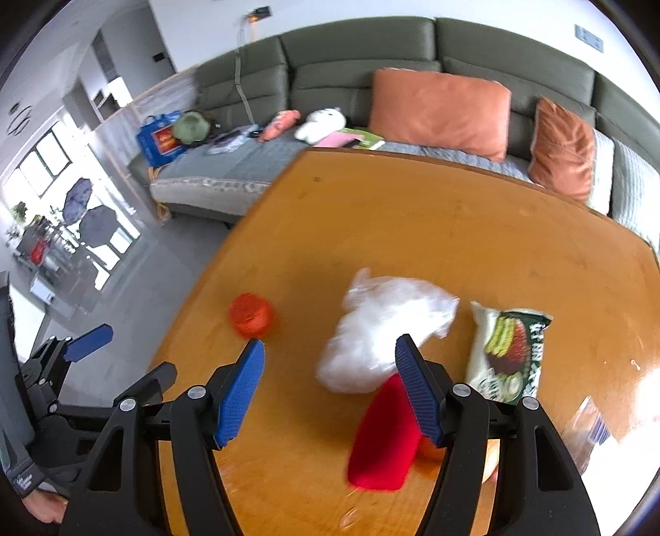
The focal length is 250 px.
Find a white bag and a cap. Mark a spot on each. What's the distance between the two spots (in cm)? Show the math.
White bag: at (383, 338), depth ≈ 15.9 cm
Cap: at (251, 315), depth ≈ 20.6 cm
Offset across the image ≈ 10.1 cm
Depth offset = 20.6 − 15.9 = 4.7 cm
Straight-line distance = √(offset across the image² + depth offset²) = √(10.1² + 4.7²) = 11.1 cm
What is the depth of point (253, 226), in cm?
31.5
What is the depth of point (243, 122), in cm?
117.4
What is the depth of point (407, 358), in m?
0.098
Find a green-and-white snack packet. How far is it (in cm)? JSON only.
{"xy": [507, 354], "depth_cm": 14.7}
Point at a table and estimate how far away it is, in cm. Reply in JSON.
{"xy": [412, 214], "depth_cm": 27.7}
